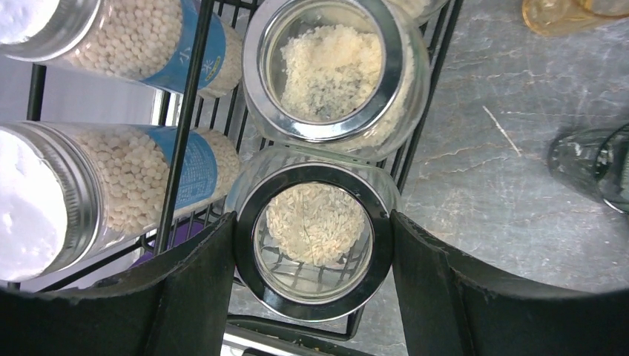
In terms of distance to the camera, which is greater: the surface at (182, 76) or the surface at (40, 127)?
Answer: the surface at (182, 76)
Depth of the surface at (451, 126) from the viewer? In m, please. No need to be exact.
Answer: approx. 0.36 m
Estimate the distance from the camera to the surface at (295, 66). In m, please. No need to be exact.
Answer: approx. 0.15 m
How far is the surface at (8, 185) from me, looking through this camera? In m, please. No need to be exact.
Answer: approx. 0.11 m
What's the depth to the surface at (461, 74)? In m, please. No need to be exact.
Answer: approx. 0.35 m
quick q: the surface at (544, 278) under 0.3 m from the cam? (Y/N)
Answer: N
